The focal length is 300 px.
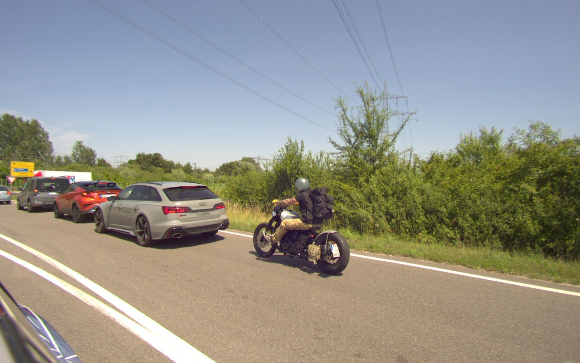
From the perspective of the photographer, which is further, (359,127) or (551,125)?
(359,127)

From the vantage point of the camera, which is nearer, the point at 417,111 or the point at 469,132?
the point at 417,111

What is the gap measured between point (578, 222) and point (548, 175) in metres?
1.48

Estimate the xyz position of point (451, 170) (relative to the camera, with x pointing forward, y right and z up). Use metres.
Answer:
(8.86, 4.87, 0.28)

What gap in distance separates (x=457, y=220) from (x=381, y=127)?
3501mm

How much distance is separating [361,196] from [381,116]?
260cm

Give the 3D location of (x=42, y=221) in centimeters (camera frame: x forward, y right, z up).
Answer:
(1215, -981, -160)

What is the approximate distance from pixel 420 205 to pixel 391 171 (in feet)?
4.80

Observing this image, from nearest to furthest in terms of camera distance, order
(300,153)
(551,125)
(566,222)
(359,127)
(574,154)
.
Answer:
(566,222), (574,154), (551,125), (359,127), (300,153)

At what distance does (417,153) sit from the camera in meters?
9.17

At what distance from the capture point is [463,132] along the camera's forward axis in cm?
1301

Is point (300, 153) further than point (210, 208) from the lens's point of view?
Yes

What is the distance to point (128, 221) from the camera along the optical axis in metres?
7.51

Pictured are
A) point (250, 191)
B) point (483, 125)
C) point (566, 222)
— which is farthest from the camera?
point (250, 191)

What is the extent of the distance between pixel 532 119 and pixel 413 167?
292 cm

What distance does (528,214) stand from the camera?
6338 mm

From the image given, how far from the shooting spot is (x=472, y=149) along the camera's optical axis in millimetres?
12633

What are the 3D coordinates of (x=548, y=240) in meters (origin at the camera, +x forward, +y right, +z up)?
(6.04, 5.26, -1.16)

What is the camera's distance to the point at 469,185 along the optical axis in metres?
7.43

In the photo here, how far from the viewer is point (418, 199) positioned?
7705 millimetres

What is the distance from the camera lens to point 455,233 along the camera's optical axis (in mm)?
7193

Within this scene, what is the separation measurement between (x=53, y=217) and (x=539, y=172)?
1760 centimetres

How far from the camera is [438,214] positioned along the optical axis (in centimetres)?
737
